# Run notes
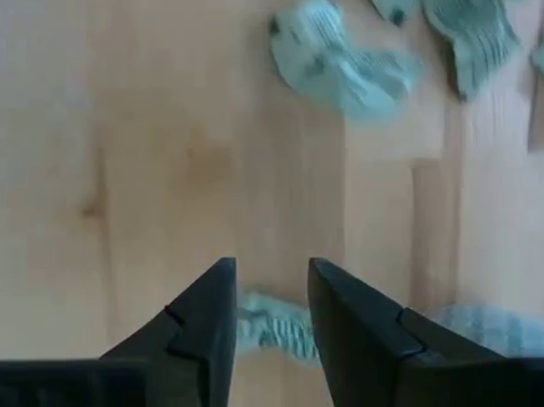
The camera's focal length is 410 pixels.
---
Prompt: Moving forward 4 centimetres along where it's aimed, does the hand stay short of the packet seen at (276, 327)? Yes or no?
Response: no

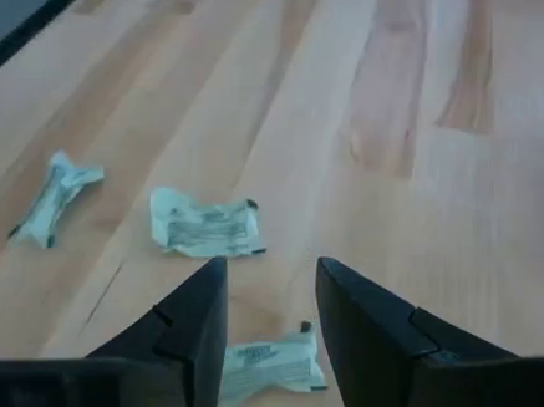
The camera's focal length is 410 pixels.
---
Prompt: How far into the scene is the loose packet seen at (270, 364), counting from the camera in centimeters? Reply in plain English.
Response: Around 14.7 centimetres.

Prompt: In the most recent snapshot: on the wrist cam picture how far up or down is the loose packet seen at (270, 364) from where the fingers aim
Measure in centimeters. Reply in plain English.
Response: Move 4.8 centimetres down.

